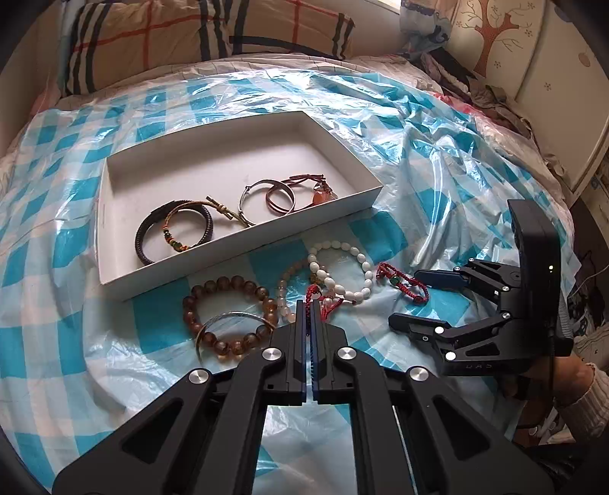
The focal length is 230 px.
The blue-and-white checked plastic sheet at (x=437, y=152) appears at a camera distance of 35 centimeters.
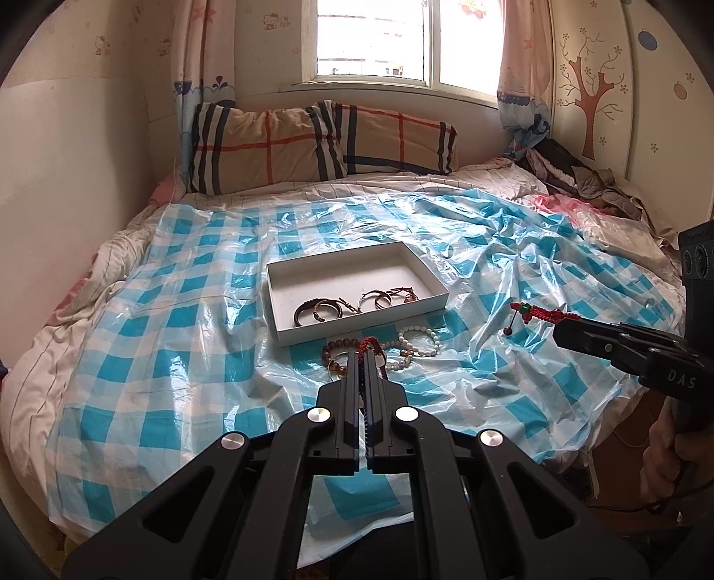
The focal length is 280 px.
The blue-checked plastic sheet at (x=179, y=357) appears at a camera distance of 34 centimeters.
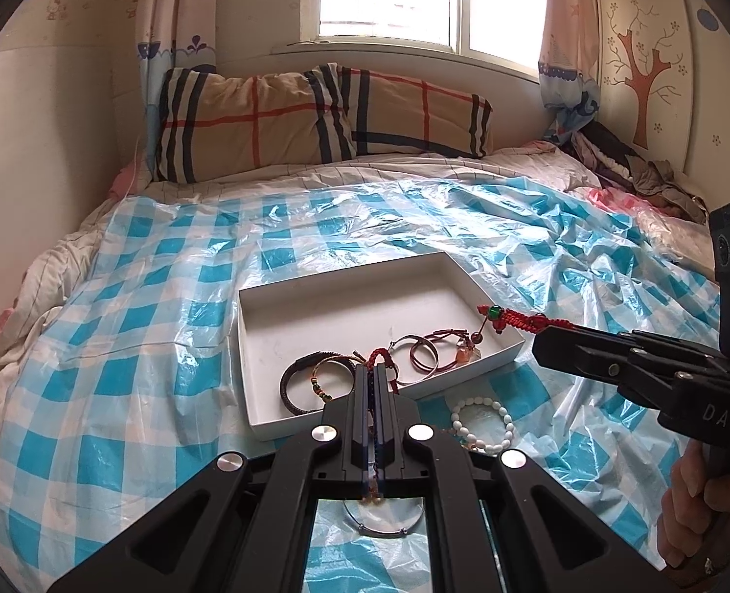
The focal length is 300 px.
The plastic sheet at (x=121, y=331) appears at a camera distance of 31 centimeters.
